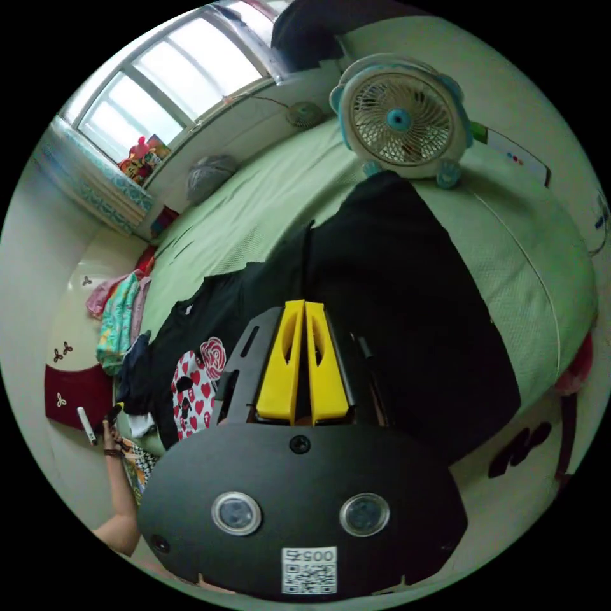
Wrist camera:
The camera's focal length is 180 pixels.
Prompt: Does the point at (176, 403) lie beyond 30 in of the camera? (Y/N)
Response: N

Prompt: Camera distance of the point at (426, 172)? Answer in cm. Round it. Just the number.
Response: 24

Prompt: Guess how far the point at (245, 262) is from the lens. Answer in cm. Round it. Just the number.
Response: 40

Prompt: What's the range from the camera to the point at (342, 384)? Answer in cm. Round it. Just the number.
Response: 7

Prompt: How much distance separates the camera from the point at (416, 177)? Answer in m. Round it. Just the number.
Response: 0.27

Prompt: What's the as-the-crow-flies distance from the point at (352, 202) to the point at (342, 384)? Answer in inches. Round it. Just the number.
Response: 8

